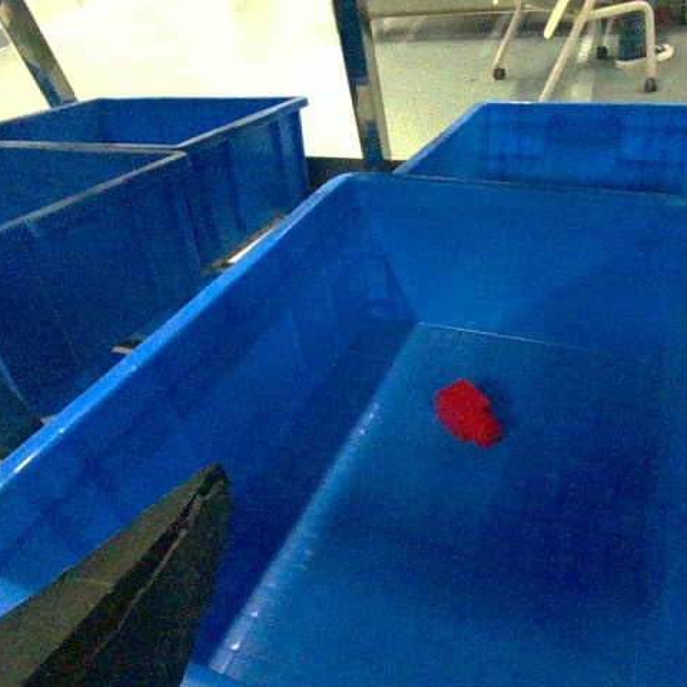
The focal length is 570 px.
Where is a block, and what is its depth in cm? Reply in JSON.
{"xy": [465, 412], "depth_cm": 47.3}
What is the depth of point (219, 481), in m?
0.10
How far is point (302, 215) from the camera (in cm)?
47.8
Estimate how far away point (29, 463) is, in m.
0.28
